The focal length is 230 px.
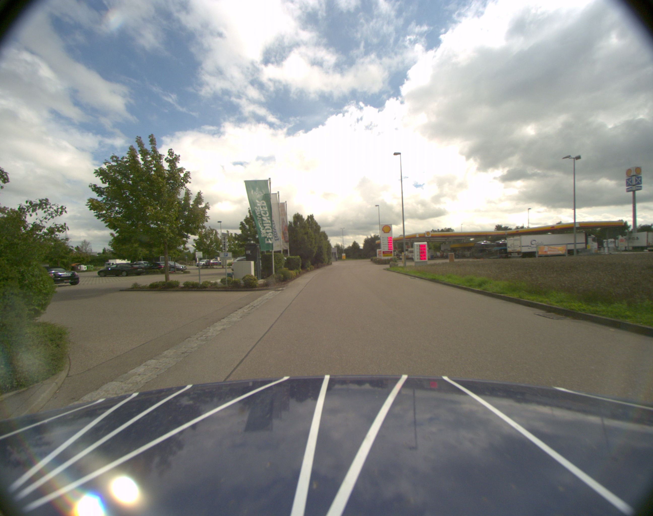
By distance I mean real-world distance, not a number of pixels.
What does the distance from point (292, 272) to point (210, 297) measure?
695cm

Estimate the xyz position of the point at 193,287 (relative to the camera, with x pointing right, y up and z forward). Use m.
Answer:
(-6.75, -1.33, 11.54)

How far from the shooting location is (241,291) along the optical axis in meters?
11.3

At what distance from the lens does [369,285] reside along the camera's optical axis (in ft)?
42.2

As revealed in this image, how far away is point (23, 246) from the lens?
11.0 ft

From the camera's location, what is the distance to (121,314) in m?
7.42

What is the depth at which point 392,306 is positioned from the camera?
291 inches

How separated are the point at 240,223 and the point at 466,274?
21.5 meters

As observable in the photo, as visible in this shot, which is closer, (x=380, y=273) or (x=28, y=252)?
(x=28, y=252)

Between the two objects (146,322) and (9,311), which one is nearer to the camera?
(9,311)

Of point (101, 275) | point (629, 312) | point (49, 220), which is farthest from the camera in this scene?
point (101, 275)

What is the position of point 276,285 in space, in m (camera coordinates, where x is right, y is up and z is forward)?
(-2.90, -1.40, 12.94)

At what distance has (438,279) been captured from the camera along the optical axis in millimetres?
12651

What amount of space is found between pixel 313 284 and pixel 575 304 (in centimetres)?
1116

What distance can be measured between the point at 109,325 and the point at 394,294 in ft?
30.5

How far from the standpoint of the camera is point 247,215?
22680 mm

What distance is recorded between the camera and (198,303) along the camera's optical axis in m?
8.73

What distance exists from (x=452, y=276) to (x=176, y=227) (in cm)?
1481

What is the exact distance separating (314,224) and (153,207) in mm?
20744

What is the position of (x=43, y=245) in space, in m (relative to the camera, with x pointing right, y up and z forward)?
(-3.90, 0.21, 3.15)

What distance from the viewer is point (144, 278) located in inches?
875

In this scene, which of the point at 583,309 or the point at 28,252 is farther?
the point at 583,309

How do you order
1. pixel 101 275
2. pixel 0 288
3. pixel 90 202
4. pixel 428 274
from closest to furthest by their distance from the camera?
pixel 0 288, pixel 90 202, pixel 428 274, pixel 101 275
